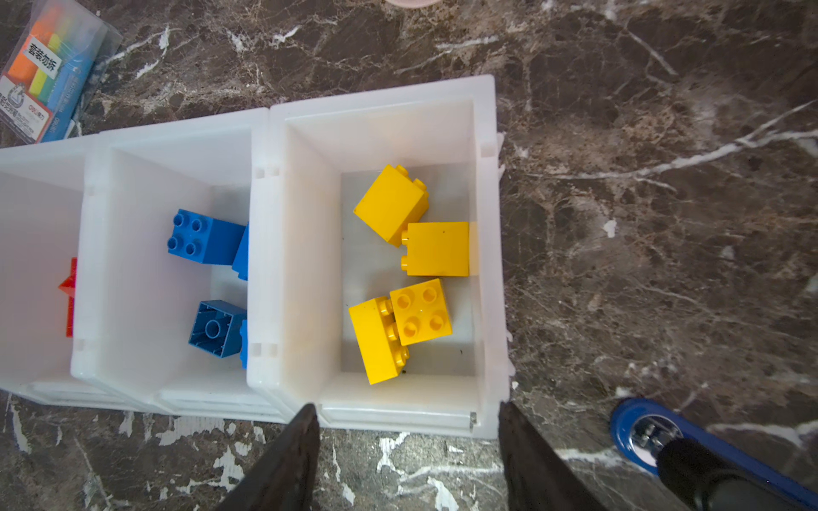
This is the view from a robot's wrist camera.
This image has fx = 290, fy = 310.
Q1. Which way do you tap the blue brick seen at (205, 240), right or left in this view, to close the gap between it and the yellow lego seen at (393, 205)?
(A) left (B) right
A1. (B) right

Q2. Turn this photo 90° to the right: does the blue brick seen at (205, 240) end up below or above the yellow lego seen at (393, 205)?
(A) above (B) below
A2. (A) above

